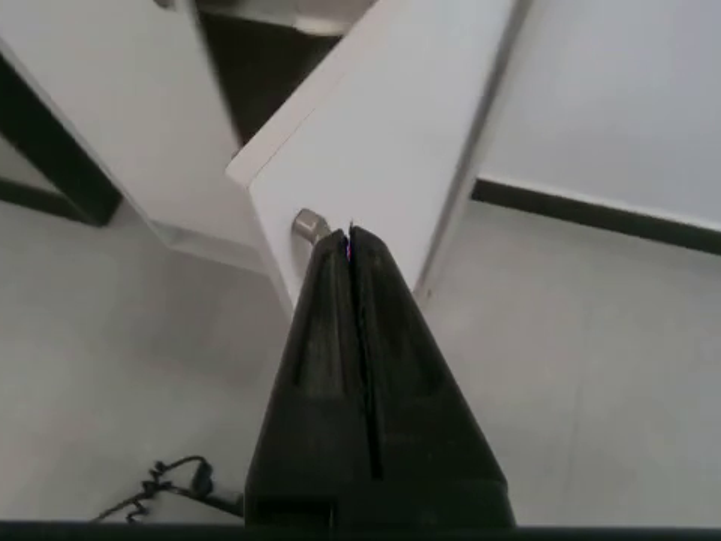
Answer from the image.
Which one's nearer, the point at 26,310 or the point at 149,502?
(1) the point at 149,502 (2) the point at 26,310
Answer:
1
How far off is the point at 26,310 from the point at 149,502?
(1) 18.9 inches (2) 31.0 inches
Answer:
1
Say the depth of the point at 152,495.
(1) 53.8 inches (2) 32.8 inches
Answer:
2
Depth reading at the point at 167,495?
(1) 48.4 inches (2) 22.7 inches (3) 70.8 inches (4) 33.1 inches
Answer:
4
